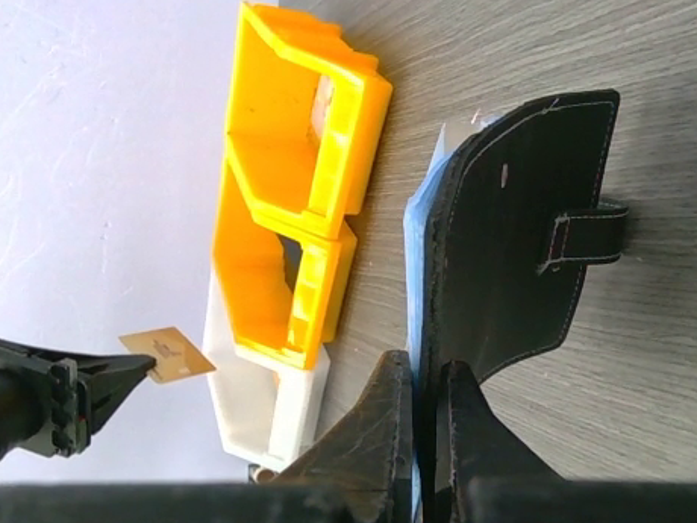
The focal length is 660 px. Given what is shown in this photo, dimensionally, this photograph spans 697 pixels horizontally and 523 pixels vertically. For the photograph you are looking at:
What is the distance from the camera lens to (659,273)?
23.1cm

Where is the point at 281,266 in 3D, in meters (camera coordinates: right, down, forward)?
(-0.063, 0.005, 0.655)

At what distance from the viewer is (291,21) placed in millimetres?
523

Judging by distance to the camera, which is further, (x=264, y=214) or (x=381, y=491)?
(x=264, y=214)

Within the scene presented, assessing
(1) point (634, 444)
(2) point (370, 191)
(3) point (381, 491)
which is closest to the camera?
(3) point (381, 491)

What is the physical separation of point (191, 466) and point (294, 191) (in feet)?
1.527

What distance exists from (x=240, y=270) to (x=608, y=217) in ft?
1.497

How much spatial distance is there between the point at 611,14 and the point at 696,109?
0.214ft

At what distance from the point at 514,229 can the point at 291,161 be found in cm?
42.9

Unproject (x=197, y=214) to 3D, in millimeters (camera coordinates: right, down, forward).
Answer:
(-173, -54, 809)

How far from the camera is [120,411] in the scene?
0.803 metres

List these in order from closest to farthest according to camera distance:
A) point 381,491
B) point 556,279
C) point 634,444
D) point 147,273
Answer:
point 381,491 < point 556,279 < point 634,444 < point 147,273

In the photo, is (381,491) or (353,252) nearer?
(381,491)

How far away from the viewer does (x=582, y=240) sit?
21.0 centimetres

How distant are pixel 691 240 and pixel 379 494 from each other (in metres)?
0.192

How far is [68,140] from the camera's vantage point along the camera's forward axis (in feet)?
2.483

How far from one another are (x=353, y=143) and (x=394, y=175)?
0.114ft

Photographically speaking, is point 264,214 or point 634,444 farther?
point 264,214

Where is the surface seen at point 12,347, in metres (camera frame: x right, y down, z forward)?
(-0.238, 0.063, 0.505)

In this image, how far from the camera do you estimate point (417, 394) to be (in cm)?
11.4

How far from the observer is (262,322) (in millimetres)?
573

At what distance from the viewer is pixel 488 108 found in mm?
346

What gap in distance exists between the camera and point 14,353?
496 millimetres
